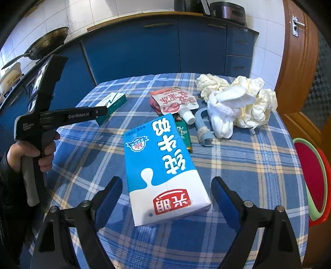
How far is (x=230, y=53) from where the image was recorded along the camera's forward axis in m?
0.657

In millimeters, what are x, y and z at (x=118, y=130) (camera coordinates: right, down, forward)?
(-82, -23, 211)

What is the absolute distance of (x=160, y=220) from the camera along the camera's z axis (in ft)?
0.273

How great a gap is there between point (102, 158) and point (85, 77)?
0.516 meters

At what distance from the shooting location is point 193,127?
0.638ft

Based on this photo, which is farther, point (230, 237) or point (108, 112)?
point (108, 112)

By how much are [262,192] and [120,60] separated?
2.185 feet

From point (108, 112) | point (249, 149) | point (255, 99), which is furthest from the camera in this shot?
point (108, 112)

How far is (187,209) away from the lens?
0.083 meters

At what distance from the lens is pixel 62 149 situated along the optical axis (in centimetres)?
20.1

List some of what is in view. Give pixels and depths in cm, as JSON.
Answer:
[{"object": "milk carton", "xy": [163, 167], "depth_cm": 11.0}]

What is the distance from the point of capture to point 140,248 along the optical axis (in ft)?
0.320

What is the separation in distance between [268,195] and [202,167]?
3.93 inches

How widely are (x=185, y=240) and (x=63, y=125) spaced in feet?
0.619

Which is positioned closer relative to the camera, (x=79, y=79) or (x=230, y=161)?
(x=230, y=161)

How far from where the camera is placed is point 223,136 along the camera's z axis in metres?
0.165

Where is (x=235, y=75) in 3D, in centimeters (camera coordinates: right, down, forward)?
(58.0, -56.2, 82.8)

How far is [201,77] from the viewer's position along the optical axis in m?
0.214
